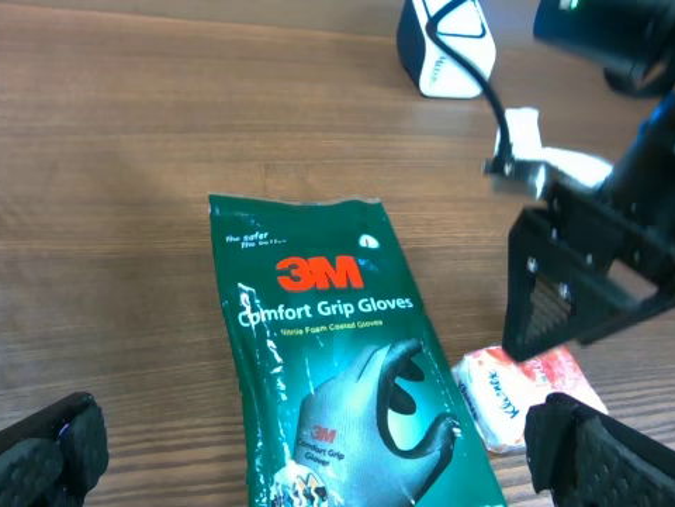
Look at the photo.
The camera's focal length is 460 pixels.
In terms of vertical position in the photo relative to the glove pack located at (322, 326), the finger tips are further down.
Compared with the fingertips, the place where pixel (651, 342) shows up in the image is higher.
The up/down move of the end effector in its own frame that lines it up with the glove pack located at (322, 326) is 8.7 centimetres down.
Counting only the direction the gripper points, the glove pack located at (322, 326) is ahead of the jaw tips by 15.7 centimetres.
